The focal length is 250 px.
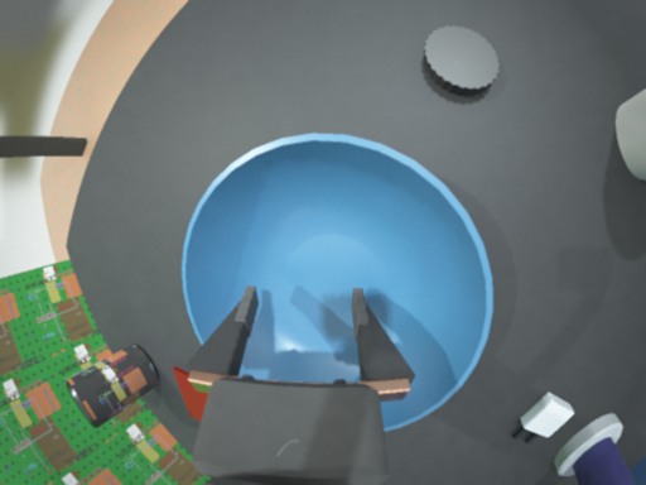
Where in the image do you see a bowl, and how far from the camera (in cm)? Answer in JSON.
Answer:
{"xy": [329, 245], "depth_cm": 15.1}

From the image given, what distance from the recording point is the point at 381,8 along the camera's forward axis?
116 mm

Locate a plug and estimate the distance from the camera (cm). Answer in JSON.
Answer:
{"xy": [543, 417], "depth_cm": 11.1}

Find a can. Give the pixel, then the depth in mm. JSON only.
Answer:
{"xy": [112, 384], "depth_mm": 186}

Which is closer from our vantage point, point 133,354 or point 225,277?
point 225,277

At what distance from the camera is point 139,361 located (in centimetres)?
23.4

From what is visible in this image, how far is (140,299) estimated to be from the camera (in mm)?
234

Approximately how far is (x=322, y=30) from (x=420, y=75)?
0.074 meters

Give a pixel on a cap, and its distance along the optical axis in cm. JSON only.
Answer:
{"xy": [461, 61], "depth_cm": 10.1}

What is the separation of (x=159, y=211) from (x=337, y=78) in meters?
0.186

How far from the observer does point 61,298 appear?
0.311 meters

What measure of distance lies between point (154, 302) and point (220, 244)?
15.4 cm

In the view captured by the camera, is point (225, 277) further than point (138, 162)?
No

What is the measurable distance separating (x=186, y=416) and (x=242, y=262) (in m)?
0.285

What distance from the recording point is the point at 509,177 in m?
0.116

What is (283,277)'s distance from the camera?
0.539 ft

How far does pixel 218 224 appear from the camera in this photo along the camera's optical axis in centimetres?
13.8

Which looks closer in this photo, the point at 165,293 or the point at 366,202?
the point at 366,202

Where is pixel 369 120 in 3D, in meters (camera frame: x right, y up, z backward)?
(0.027, 0.071, -0.135)

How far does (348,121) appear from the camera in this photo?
13.9cm

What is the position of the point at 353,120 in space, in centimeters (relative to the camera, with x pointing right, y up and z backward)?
(1.8, 7.2, -13.8)
